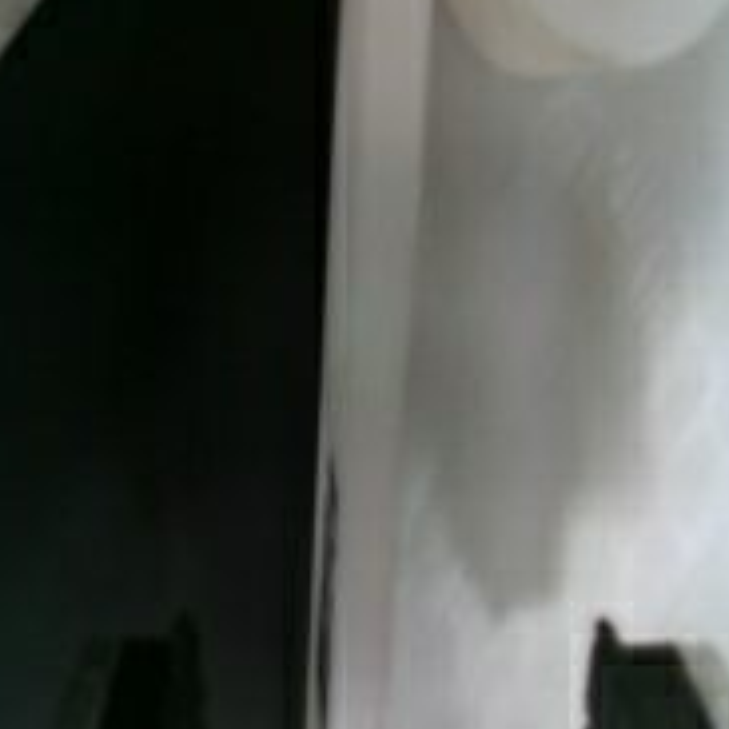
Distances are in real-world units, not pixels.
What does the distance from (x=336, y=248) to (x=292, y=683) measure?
3.9cm

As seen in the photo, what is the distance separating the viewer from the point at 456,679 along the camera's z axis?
0.102m

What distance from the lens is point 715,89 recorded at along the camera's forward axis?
9.5 cm

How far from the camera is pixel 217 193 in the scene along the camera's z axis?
89 mm

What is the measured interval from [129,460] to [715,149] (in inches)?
3.60

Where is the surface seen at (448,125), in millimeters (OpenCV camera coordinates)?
(12, -19, 91)

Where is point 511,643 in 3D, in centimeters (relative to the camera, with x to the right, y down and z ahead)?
(2.4, 2.5, 10.3)

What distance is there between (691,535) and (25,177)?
10.6cm

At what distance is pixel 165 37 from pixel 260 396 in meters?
0.031

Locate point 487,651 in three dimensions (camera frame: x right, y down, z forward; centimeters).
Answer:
(2.0, 2.6, 10.2)

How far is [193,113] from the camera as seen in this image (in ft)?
0.285

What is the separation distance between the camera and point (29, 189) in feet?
0.281

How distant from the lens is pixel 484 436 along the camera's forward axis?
9.7 centimetres

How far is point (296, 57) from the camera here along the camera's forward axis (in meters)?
0.088

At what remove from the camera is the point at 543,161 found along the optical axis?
0.093 meters

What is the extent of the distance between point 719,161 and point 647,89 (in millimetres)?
14

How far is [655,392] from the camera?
3.95 inches

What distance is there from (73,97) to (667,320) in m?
0.089
